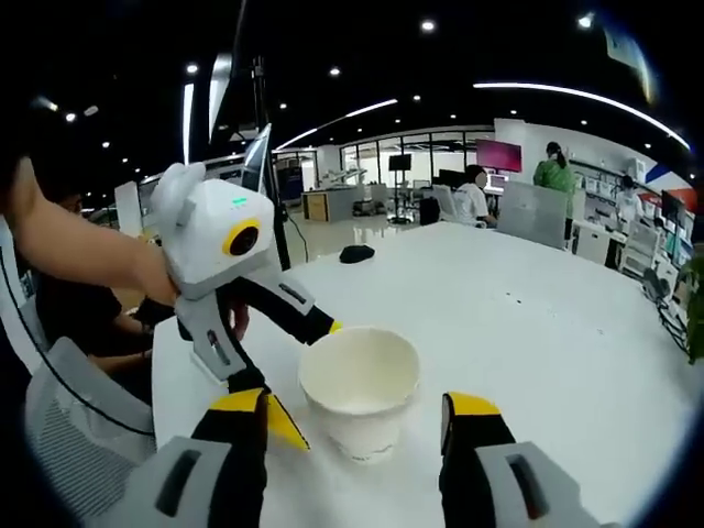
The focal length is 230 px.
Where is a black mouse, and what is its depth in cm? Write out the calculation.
Location: (353, 253)
Endpoints: (340, 254), (373, 254)
Size in the image = 373 - 340 = 33 px
Physical size ≈ 9.0 cm
Distance = focal length · physical size / size in the image = 230 · 9.0 / 33 = 62.7 cm
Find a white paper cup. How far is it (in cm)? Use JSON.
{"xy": [360, 373], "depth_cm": 14.1}
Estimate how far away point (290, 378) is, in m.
0.264
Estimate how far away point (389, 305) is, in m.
0.409
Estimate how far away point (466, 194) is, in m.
1.947
